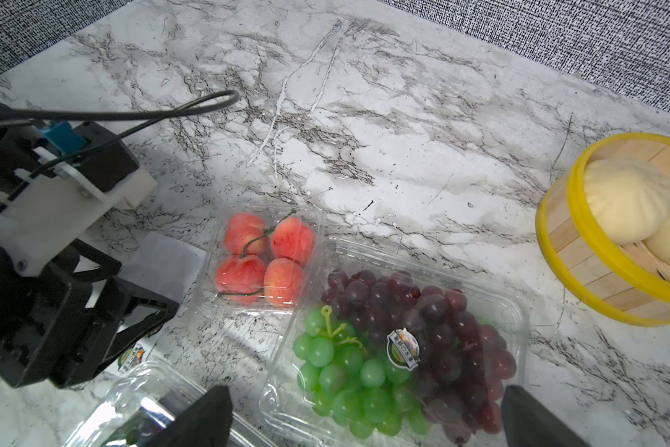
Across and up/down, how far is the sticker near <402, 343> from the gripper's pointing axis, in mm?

right by 21 mm / down by 52 mm

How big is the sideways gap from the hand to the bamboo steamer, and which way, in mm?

right by 202 mm

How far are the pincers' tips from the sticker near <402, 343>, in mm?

97 mm

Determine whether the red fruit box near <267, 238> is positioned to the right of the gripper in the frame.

no

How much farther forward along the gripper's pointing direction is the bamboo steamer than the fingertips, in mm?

152 mm

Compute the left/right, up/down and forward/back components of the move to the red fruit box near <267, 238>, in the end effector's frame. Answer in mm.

left by 97 mm / down by 26 mm / forward by 177 mm

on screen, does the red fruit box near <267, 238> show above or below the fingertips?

above

